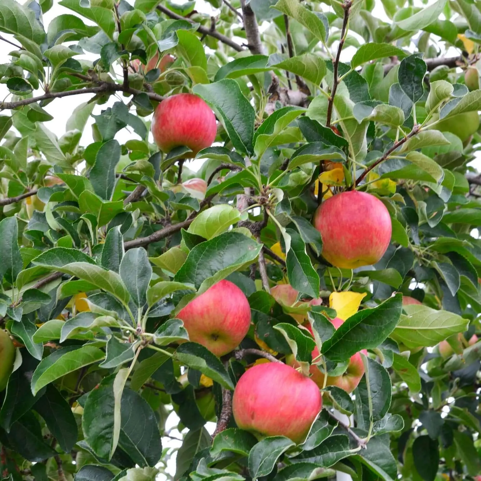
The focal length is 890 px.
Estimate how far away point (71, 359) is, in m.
0.740
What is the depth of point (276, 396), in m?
0.739
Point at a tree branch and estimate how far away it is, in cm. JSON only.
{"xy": [202, 29], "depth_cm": 121.1}
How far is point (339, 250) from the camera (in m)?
0.873
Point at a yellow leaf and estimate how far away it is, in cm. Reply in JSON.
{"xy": [346, 303], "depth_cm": 85.2}
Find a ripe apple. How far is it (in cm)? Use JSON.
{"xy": [276, 401], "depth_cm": 73.7}
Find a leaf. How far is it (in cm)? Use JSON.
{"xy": [215, 264], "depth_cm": 76.3}
